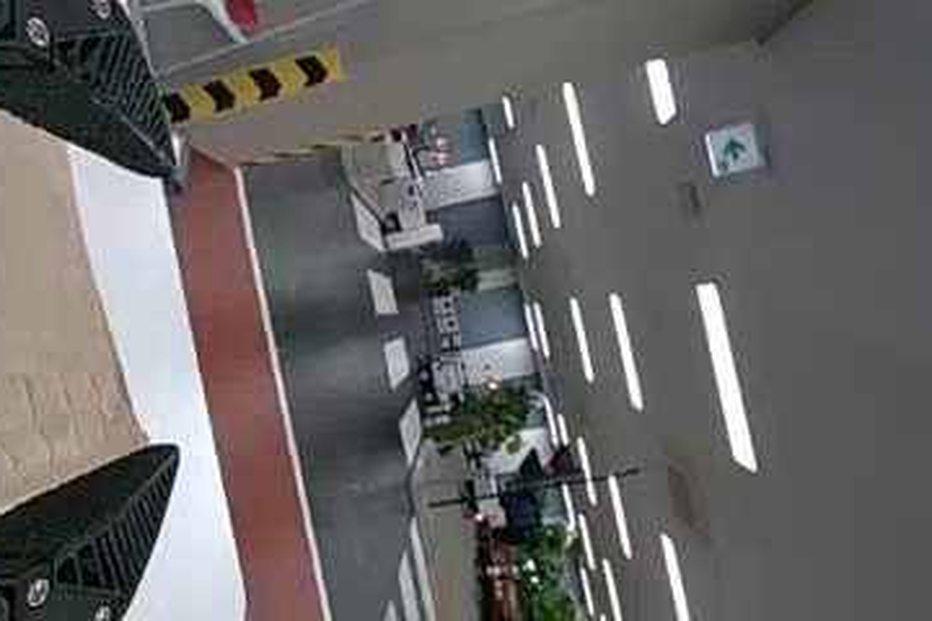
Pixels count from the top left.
### More than 0.1 m wide: is that true of the sign seen at (736, 151)?
Yes

